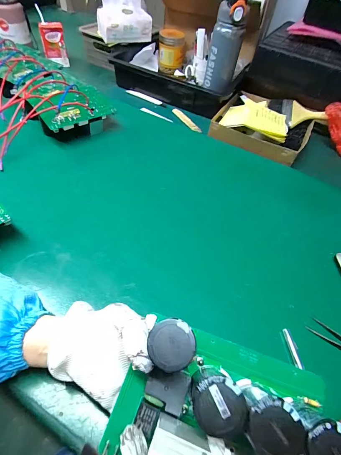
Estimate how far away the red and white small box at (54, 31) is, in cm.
79.7
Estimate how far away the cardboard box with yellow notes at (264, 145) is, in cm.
62.4
